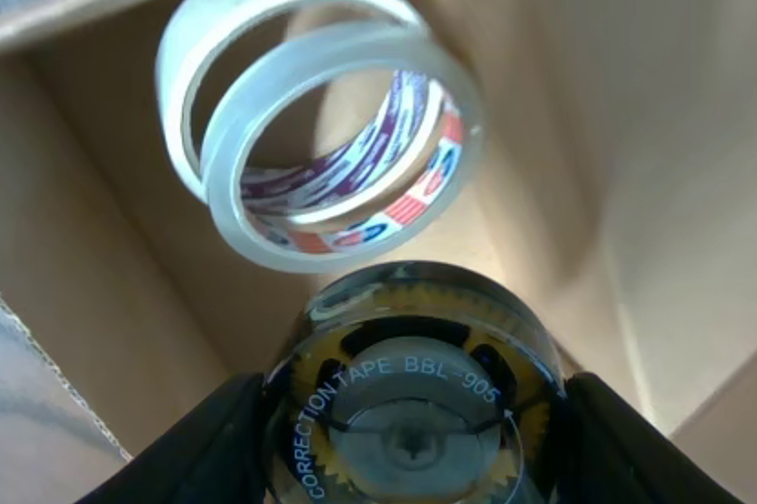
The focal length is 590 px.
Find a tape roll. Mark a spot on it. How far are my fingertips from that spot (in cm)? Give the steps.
Where the fingertips would meet: pixel (401, 404), depth ≈ 9.5 cm
Tape roll: pixel (344, 48), depth ≈ 16.5 cm
Forward = object depth − fingertip depth = 16.5 − 9.5 = 7.0 cm
Right of the fingertips ≈ -1.7 cm
Down from the fingertips ≈ -7.5 cm
Distance = √(forward² + right² + down²) = √(7.0² + (-1.7)² + (-7.5)²) = 10.4 cm
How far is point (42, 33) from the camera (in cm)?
19.4
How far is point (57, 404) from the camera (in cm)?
23.9
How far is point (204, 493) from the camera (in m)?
0.060
